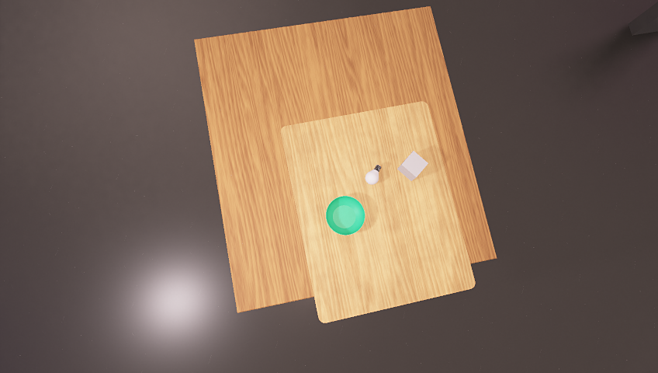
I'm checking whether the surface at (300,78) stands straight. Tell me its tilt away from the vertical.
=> 90 deg
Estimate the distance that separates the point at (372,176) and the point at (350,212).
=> 11.4 centimetres
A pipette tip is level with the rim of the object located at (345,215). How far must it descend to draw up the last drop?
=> 2.9 centimetres
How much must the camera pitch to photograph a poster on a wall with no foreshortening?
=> 78 deg
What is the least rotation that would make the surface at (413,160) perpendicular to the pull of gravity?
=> 0 deg
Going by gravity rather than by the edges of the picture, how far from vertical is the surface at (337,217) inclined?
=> 90 deg
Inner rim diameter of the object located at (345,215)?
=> 10.1 centimetres
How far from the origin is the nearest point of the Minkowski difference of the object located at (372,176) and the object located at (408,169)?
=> 4.7 centimetres
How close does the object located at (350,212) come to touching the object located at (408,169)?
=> 14.8 centimetres
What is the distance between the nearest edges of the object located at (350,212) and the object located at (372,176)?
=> 5.8 centimetres
